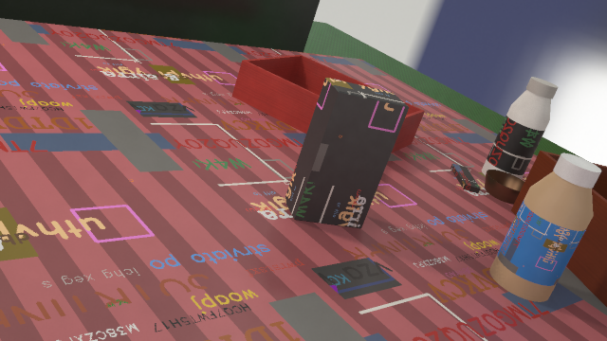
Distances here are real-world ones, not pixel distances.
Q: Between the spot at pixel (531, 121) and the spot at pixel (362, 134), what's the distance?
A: 304 mm
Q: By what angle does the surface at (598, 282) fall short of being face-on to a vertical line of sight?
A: 90°
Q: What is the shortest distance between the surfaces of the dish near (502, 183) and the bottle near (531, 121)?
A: 11 mm
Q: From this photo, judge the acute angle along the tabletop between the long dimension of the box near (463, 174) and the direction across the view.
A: 88°
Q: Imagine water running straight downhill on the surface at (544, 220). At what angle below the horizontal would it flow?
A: 89°
